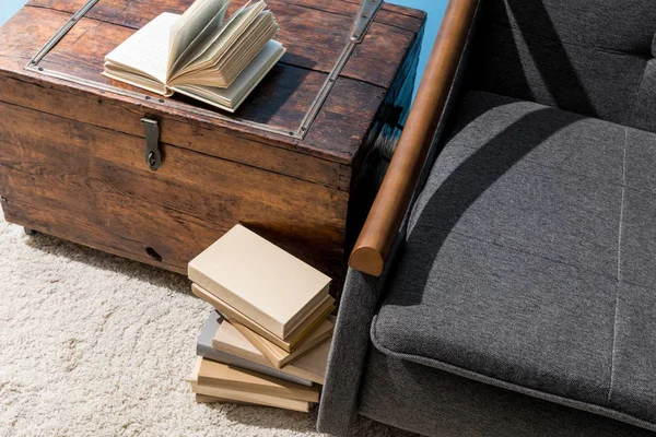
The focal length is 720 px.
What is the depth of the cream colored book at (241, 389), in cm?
141.5
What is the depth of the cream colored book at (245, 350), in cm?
136.0
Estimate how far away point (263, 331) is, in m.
1.355
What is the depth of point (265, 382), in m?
1.399
